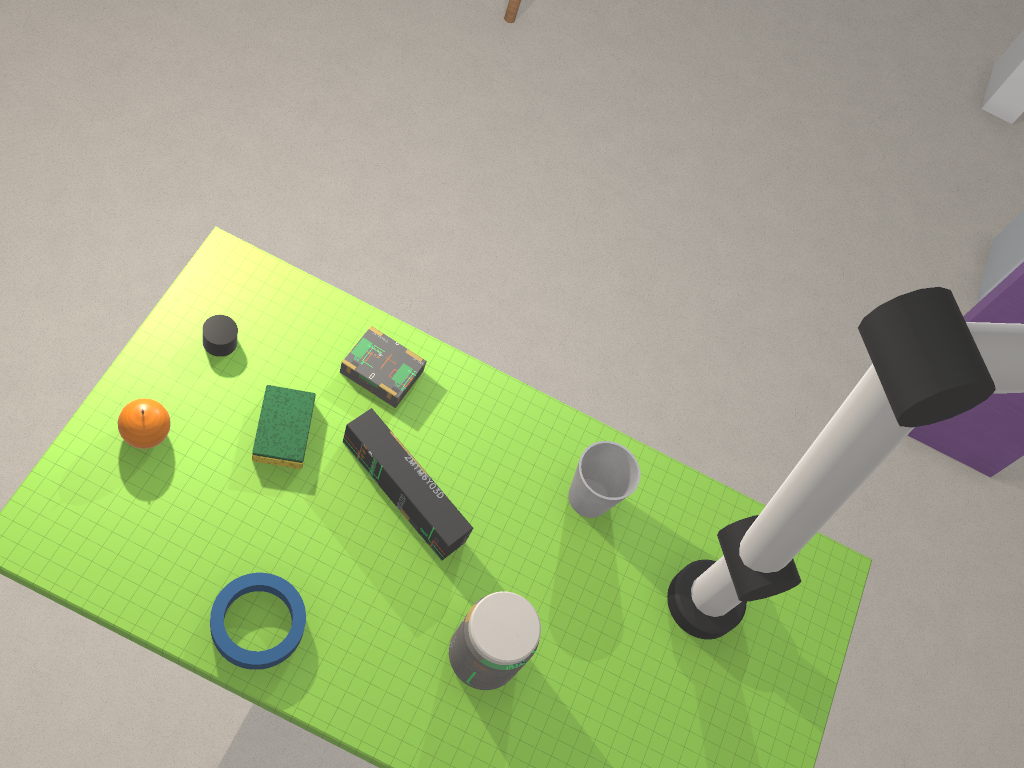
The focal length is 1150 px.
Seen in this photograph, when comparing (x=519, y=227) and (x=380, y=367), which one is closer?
(x=380, y=367)

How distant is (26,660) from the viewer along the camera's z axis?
6.345 feet

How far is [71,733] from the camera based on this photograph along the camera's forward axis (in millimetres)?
1898

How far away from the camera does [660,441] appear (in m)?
2.406

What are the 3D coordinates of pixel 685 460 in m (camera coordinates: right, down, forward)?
(0.362, 0.160, 2.398)

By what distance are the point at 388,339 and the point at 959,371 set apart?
32.86 inches

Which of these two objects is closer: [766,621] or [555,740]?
[555,740]

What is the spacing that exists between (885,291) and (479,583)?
1698 millimetres

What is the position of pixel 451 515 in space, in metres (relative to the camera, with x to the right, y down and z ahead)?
(-0.072, 0.156, 1.365)

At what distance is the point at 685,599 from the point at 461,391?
0.390 metres

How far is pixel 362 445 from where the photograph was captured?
138.7cm

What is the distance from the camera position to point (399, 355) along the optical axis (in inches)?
58.12

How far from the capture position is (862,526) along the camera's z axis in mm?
2421

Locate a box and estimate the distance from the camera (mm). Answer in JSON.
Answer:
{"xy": [407, 484], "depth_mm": 1371}

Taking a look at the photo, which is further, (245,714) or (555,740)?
(245,714)

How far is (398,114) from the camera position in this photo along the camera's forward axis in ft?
8.701

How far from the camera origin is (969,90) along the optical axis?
10.282ft

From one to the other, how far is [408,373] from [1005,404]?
4.711 ft
